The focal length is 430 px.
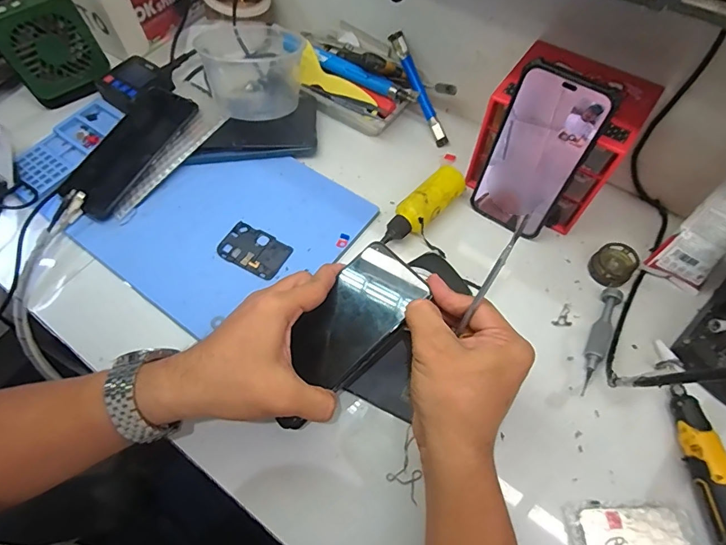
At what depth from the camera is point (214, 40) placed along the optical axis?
55.9cm

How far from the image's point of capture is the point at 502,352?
0.29 metres

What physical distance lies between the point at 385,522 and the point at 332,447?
6.9 centimetres

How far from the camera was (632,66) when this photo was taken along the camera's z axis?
1.335ft

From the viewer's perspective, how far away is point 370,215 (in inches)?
18.09

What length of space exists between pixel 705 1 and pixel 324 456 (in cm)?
39.0

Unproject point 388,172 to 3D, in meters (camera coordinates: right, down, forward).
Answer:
(0.029, -0.117, 0.507)

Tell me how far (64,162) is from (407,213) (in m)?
0.39

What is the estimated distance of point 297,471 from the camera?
34.6cm

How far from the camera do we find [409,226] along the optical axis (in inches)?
17.47

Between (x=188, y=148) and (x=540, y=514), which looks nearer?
(x=540, y=514)

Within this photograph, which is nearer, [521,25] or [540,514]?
[540,514]

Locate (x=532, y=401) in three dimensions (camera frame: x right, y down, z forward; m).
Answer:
(0.148, 0.113, 0.379)

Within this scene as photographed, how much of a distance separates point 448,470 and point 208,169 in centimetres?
39.5

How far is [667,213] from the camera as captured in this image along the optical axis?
1.572 feet

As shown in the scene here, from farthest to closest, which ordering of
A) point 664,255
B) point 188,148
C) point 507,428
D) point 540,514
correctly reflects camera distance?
point 188,148 → point 664,255 → point 507,428 → point 540,514

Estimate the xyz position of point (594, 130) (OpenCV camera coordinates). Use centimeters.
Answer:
(18.5, -11.3, 35.3)

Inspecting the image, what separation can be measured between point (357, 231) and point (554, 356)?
223 millimetres

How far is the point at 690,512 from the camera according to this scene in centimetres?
33.0

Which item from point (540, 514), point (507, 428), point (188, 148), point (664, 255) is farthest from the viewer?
point (188, 148)

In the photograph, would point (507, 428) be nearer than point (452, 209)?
Yes

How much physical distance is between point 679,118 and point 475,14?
223 mm

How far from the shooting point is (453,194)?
45.1cm
